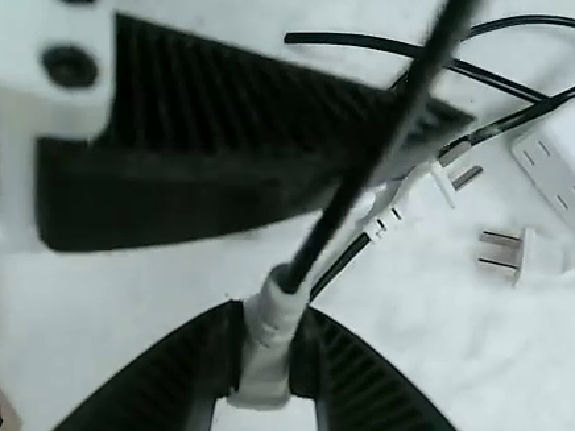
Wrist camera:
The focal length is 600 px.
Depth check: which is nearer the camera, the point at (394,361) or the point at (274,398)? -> point at (274,398)
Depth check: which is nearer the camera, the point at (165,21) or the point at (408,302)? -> point at (408,302)
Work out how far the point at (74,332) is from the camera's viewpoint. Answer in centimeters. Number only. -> 23.0
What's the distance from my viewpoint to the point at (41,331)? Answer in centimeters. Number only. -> 23.0
